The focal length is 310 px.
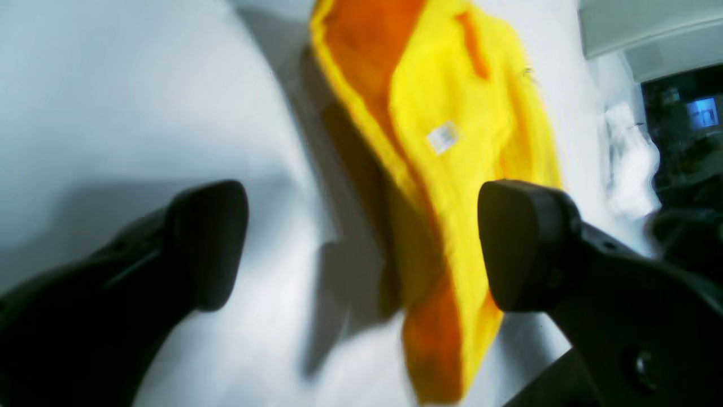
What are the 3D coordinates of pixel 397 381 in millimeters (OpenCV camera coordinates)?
(15, 86, 150)

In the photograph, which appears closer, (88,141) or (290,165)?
(88,141)

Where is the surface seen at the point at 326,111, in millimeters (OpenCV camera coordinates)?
(-19, -45, 144)

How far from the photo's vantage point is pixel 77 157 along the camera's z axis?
85 millimetres

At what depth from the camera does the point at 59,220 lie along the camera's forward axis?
3.21 inches

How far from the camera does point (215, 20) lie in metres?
0.12

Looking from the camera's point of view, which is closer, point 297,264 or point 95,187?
point 95,187

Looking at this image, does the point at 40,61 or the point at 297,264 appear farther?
the point at 297,264

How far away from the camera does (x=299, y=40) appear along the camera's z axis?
140 mm

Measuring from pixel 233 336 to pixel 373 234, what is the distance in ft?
0.25

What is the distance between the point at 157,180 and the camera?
9.7 centimetres

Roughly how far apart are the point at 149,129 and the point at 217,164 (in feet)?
0.07

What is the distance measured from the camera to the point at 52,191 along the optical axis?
81 millimetres

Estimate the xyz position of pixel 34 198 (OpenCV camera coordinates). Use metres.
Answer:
(-0.087, -0.002, 0.078)

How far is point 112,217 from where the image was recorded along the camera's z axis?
0.09m

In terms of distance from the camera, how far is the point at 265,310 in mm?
113

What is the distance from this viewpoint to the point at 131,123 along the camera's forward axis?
0.310 ft

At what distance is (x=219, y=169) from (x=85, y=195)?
1.46 inches

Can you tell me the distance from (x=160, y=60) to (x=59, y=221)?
0.06 m

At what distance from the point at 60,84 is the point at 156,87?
24 millimetres

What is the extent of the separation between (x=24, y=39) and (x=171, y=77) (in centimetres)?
3.5
